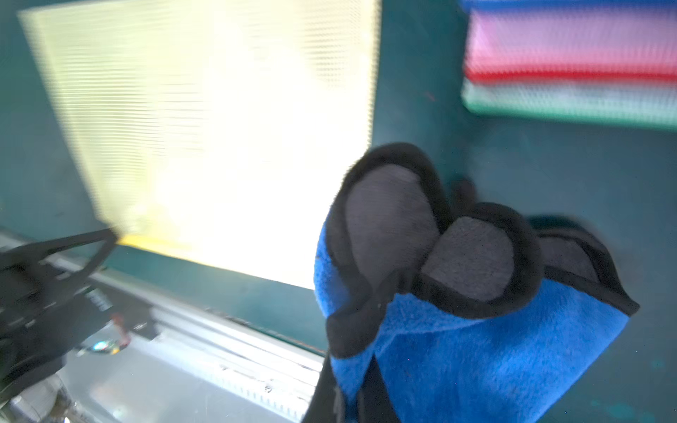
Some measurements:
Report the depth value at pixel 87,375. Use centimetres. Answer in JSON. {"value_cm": 52.8}
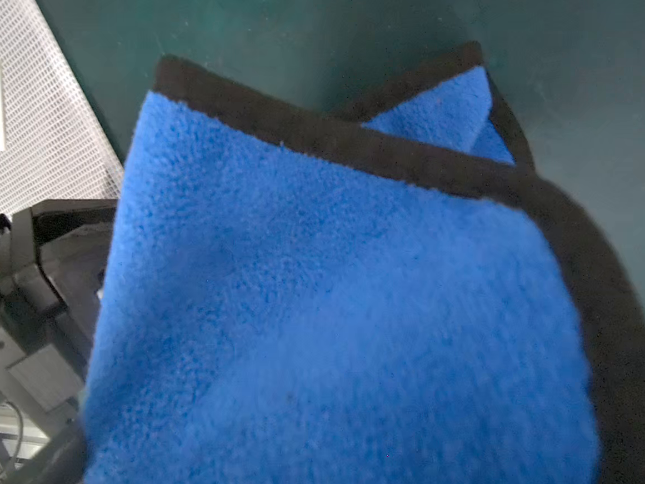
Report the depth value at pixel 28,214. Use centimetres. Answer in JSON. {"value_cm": 13.4}
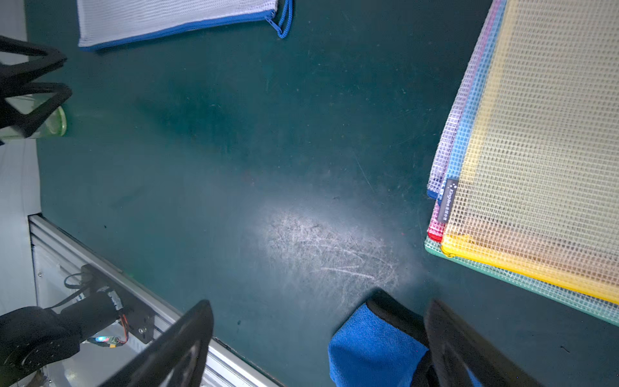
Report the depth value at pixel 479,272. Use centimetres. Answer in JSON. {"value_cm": 20.7}
